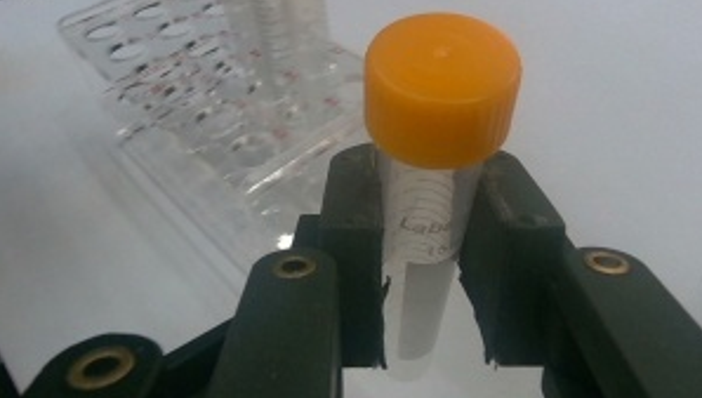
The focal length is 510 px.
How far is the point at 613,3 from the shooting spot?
35.5 cm

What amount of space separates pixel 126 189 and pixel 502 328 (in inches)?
9.38

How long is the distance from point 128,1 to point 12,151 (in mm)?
112

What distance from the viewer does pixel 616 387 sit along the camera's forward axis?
5.4cm

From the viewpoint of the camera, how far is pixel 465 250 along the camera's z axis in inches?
3.47

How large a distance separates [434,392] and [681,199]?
154mm

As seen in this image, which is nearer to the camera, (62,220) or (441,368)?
(441,368)

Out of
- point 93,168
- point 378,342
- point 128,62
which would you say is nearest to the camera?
point 378,342

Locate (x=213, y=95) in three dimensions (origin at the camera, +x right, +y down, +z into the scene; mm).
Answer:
(-54, -41, 204)

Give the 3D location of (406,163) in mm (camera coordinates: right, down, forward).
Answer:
(7, -5, 65)

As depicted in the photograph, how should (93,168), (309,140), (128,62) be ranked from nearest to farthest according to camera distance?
(309,140) < (128,62) < (93,168)

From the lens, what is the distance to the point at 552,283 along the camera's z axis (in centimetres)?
7.5

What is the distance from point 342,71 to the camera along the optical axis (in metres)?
0.205

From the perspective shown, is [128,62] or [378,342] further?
[128,62]

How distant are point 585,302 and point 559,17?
13.27 inches

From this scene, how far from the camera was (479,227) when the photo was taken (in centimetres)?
8.1

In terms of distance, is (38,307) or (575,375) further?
(38,307)

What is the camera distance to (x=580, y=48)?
322 millimetres

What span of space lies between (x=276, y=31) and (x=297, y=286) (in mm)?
155

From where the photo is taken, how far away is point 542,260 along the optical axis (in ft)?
0.243

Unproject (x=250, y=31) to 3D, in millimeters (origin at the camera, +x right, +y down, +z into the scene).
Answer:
(-42, -71, 219)

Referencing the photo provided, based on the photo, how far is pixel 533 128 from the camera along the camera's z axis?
0.276m
